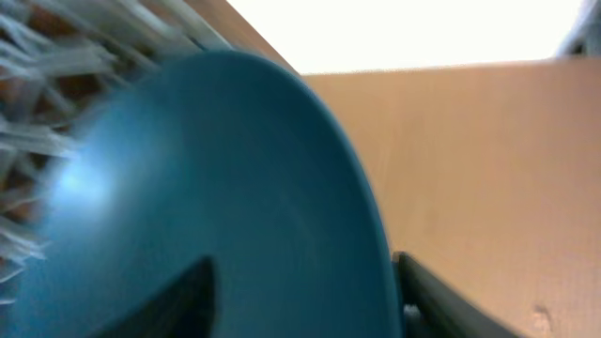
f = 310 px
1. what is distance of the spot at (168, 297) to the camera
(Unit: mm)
About 68 mm.
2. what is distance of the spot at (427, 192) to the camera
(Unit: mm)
About 393 mm.
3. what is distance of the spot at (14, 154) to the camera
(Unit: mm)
About 204 mm.
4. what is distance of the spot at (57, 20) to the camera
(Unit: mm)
About 202 mm.
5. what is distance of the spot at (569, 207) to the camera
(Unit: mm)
About 326 mm.
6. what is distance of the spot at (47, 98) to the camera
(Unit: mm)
About 216 mm.
